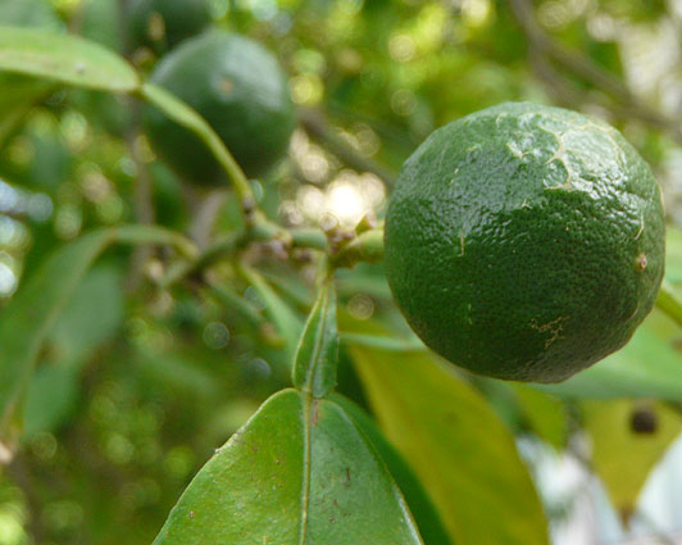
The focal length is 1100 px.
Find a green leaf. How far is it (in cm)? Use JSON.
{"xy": [292, 485], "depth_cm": 19.0}
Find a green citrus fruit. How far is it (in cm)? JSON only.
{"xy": [526, 241], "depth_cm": 18.4}
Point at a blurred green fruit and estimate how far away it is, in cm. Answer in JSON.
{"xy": [224, 105], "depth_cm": 27.4}
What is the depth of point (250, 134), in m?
0.28
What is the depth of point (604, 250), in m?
0.18
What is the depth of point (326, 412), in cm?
20.1
